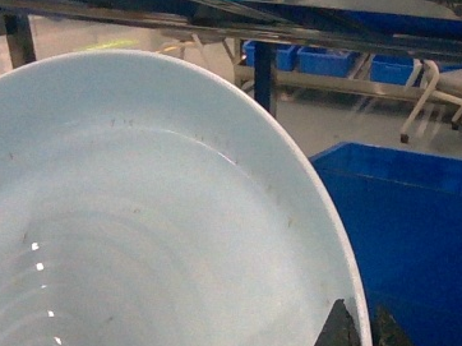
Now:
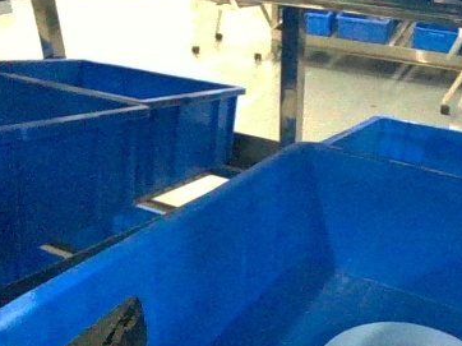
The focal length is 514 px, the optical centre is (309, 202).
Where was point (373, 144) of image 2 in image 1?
[342, 167]
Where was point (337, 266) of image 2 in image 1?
hidden
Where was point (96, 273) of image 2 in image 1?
hidden
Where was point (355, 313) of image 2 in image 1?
hidden
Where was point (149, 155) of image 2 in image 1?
hidden
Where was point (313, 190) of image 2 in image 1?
hidden
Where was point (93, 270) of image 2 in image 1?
hidden
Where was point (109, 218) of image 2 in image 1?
hidden
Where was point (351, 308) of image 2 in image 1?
hidden
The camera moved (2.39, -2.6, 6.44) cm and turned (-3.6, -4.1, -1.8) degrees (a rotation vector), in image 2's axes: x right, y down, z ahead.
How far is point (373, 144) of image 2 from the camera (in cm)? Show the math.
In image 1: (342, 167)
Lens distortion: small
With the camera's turn undone = (342, 167) rotated by (3.6, 4.1, 1.8) degrees = (381, 136)
Shift in x = 381 - 373 = 8 px, too small to triangulate
Depth ~ 97.7 cm
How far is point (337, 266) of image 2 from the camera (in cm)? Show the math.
In image 1: hidden, so can't triangulate
Depth ~ 66.4 cm
